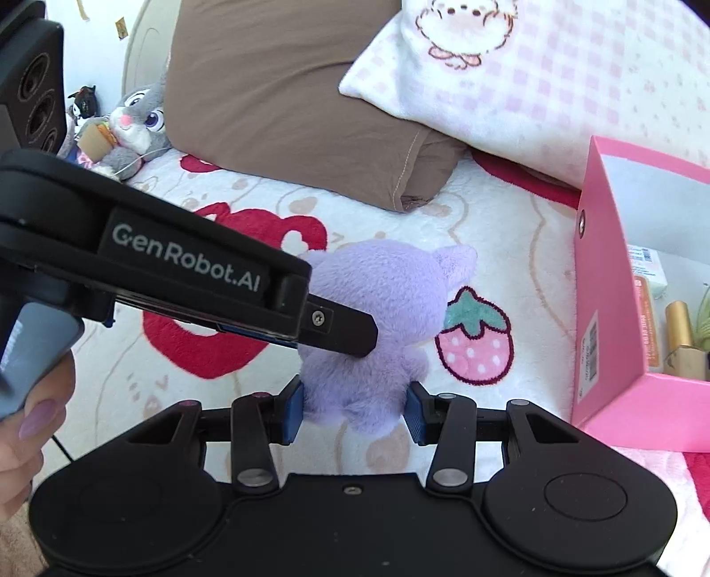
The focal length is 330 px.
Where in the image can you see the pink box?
[644,311]

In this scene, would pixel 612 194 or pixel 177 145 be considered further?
pixel 177 145

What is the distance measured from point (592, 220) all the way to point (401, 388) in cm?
19.3

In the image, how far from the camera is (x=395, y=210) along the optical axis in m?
0.32

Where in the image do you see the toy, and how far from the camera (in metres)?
[382, 311], 0.130 metres

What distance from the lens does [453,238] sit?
287mm

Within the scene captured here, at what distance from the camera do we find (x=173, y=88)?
1.559 feet

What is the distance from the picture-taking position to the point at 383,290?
5.24 inches

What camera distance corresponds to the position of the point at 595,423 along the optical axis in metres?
0.14

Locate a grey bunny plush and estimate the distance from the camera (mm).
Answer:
[133,129], 535 mm

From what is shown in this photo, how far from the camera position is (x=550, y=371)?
0.20 meters

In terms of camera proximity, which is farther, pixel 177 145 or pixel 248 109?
pixel 177 145

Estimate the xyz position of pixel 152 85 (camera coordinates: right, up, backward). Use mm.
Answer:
(-468, 526, -543)

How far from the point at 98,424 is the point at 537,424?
1.164ft

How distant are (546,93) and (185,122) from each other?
588mm

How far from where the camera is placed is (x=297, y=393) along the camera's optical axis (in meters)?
0.12

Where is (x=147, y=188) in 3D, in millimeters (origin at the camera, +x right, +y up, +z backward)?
(-414, 243, -547)

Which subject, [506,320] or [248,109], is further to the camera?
[248,109]

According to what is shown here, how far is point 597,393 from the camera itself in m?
0.14

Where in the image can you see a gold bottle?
(681, 337)

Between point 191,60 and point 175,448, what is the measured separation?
64.9 centimetres
